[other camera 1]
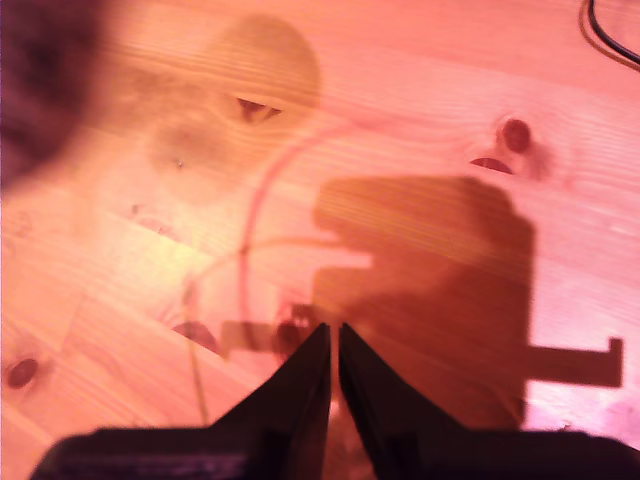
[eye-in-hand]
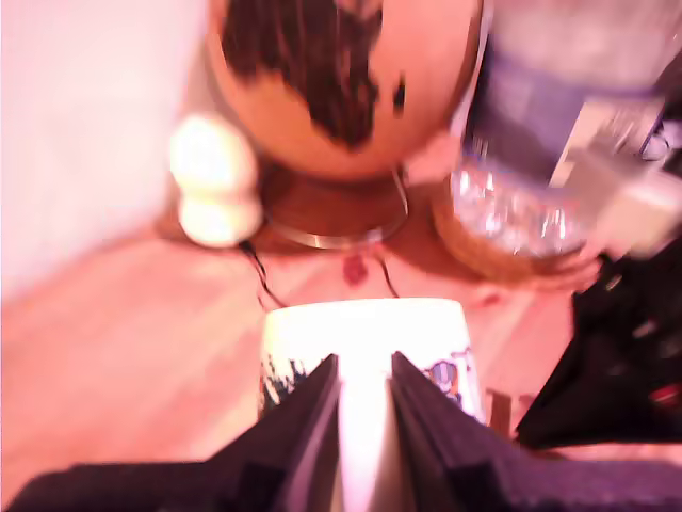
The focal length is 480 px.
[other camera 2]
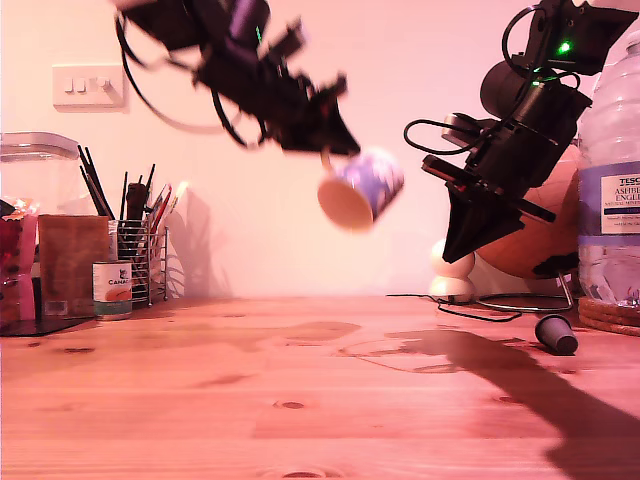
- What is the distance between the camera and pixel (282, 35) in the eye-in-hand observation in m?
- Around 0.330 m.
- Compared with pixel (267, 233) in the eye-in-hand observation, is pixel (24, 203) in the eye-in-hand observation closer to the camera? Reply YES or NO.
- YES.
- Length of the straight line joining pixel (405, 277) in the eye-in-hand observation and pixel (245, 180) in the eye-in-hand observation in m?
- Around 0.176 m.
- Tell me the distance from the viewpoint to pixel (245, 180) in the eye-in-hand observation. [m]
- Around 0.443 m.
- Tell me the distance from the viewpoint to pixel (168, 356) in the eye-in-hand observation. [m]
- Around 0.382 m.
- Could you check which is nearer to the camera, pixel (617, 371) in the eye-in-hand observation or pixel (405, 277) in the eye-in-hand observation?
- Pixel (617, 371) in the eye-in-hand observation.
